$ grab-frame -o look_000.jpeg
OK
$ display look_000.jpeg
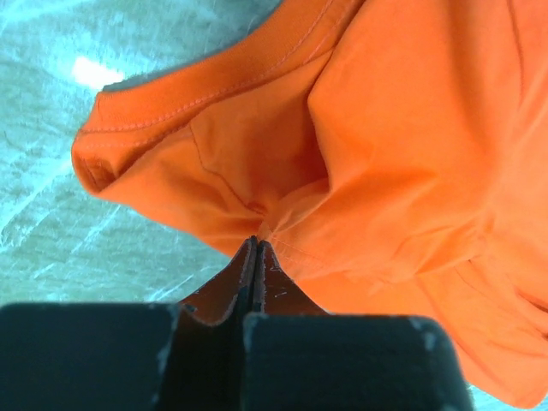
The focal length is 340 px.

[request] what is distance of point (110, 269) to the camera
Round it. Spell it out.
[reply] twenty-two centimetres
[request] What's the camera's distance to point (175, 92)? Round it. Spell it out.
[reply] sixteen centimetres
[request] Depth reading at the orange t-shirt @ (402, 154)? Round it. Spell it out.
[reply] nineteen centimetres
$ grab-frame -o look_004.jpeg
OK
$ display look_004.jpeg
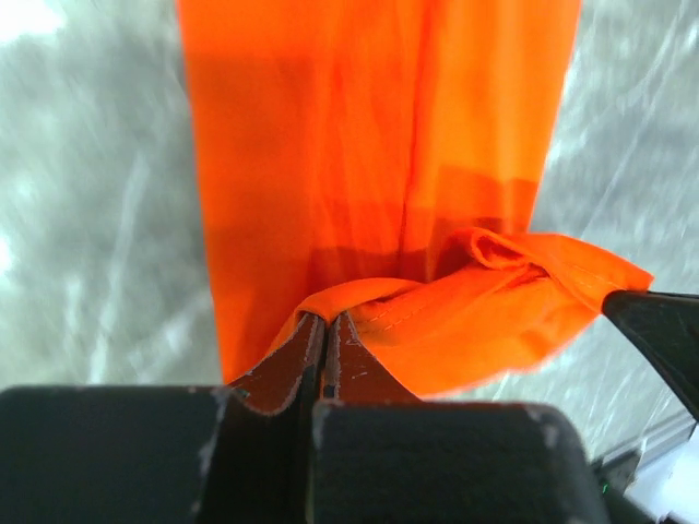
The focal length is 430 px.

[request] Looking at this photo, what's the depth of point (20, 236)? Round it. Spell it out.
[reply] fifteen centimetres
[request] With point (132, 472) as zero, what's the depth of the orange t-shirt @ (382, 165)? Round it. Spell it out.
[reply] seventeen centimetres
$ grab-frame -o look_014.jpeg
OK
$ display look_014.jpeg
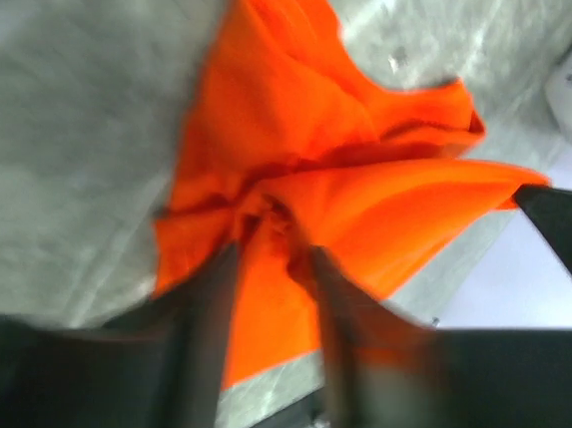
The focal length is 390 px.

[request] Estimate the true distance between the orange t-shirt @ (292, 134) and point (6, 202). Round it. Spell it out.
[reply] eleven centimetres
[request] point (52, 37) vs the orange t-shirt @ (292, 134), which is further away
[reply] the orange t-shirt @ (292, 134)
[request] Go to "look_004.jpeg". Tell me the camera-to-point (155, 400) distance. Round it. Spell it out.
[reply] three centimetres
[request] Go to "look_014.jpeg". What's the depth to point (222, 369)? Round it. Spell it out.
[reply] twelve centimetres
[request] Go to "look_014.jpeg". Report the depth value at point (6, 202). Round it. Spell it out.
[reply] fourteen centimetres
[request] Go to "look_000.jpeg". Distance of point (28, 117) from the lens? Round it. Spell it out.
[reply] sixteen centimetres
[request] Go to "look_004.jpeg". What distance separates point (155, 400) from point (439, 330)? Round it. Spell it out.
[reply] seventeen centimetres
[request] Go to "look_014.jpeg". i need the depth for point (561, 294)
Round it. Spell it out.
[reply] sixty-nine centimetres
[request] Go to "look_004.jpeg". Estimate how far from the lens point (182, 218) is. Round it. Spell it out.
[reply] seventeen centimetres
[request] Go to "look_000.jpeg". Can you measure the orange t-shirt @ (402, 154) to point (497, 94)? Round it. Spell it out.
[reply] five centimetres
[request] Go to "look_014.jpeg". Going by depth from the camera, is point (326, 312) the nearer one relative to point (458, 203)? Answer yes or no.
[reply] yes
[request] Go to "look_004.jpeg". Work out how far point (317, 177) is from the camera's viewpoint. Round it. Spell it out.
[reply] nineteen centimetres
